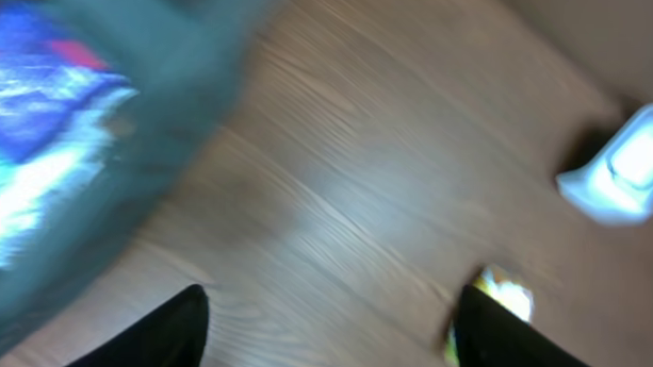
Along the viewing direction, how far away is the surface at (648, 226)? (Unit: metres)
0.516 metres

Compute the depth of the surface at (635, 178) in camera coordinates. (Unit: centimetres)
43.6 centimetres

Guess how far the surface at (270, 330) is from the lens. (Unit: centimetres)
43.7 centimetres

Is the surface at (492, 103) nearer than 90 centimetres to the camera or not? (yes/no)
yes

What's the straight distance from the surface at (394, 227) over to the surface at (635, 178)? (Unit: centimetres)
31.0 centimetres

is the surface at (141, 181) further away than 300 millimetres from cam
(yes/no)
yes

